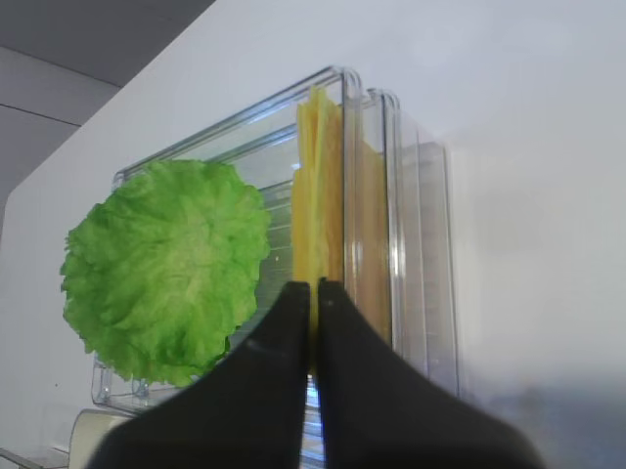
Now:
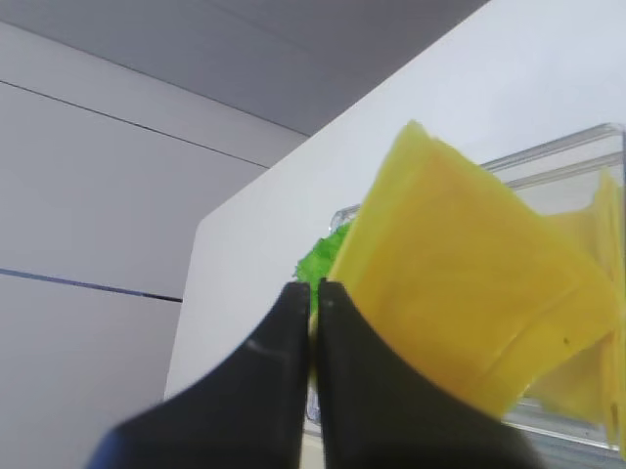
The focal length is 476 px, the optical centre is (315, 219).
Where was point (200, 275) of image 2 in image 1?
[11, 256]
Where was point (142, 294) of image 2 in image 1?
out of view
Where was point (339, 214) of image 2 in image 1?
[121, 175]
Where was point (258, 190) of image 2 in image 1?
[68, 154]
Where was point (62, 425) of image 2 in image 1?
out of view
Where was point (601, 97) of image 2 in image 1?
[366, 47]
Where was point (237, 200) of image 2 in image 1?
[46, 168]
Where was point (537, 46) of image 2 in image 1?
out of view
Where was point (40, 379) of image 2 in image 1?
out of view
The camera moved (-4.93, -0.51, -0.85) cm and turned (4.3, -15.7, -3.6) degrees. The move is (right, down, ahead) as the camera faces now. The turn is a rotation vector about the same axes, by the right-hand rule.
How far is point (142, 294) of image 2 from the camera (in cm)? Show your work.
Same point in image 1: out of view, so can't triangulate
Depth by eye: about 111.7 cm
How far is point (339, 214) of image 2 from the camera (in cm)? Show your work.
Same point in image 1: (121, 175)
Lens distortion: small
Without the rotation = (121, 175) rotated by (-4.3, 15.7, 3.6) degrees = (263, 206)
Parallax in x = 263 - 339 = -76 px
Pixels from centre = 263 - 315 = -52 px
Depth = (focal length * move right - pixels from centre * move ahead) / parallax = (476 * (-4.93) - (-52) * (-0.85)) / (-76) = (-2346.68 - 44.2) / (-76) = -2390.88 / (-76) = 31.5 cm
